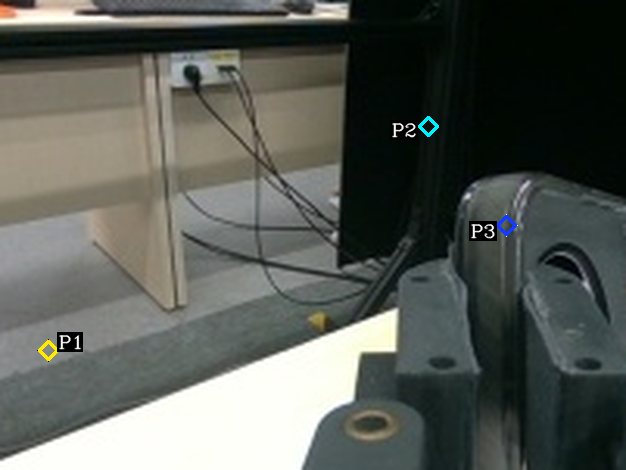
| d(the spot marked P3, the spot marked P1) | 1.78 metres |
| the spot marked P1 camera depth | 1.74 metres |
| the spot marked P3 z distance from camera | 0.11 metres |
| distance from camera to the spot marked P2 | 1.52 metres |
